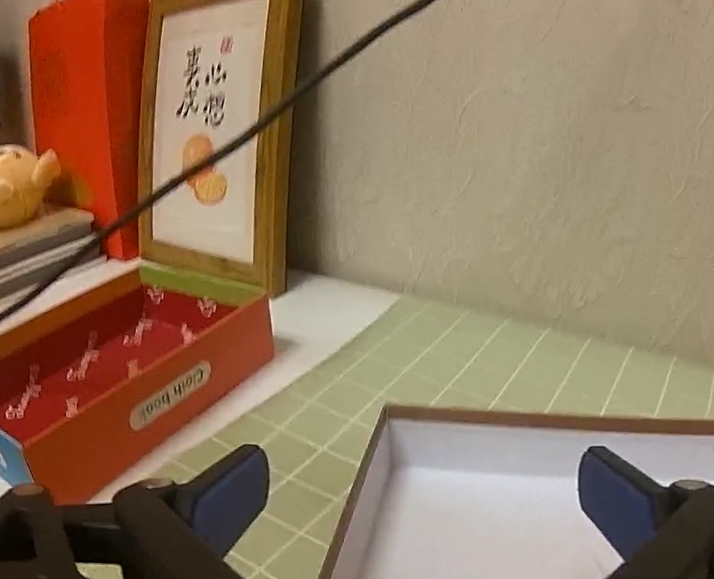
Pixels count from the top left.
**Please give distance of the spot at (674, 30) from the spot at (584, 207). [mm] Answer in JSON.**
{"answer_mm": 174}

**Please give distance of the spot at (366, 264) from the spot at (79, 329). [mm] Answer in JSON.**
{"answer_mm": 305}

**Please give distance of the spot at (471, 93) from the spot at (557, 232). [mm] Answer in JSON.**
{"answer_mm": 148}

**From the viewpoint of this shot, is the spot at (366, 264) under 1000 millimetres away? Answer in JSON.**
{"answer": true}

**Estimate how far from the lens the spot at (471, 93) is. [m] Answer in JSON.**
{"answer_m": 0.503}

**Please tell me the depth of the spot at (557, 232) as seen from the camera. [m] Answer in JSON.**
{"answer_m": 0.499}

